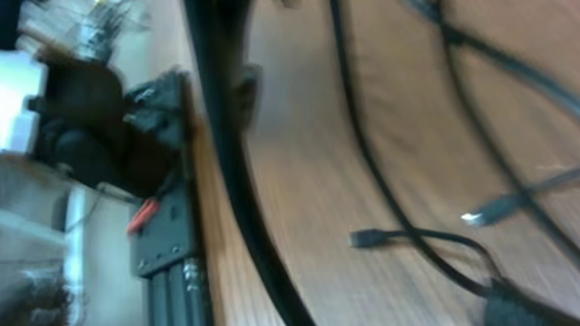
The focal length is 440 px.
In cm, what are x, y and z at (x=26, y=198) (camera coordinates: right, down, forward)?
(-129.9, 17.5, 213.6)

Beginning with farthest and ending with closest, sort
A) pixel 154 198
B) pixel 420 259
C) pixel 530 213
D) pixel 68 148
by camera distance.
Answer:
pixel 154 198 → pixel 68 148 → pixel 420 259 → pixel 530 213

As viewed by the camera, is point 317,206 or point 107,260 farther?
point 107,260

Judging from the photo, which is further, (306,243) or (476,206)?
(306,243)

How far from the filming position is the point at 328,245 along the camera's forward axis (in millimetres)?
347

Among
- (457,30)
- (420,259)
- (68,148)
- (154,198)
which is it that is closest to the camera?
(420,259)

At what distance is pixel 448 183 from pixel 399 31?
0.159 m

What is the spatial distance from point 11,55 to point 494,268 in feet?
1.209

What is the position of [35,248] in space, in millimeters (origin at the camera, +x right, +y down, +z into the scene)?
(-1111, 373, 1908)

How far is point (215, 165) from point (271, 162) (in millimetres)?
67

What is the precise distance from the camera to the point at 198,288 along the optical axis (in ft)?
1.223

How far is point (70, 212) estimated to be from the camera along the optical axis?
1.907 meters

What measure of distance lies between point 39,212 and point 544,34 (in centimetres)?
219.6

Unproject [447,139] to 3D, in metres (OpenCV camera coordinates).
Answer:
(0.120, -0.018, 0.336)

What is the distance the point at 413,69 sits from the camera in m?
0.377

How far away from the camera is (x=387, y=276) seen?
31.5 centimetres

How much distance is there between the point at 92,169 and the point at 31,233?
1692mm

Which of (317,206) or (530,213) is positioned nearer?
(530,213)

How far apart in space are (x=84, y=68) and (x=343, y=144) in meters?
0.222

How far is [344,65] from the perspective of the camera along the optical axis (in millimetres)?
418

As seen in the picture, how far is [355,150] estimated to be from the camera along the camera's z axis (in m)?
0.372

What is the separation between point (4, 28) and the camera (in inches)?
65.14

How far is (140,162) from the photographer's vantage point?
391 millimetres
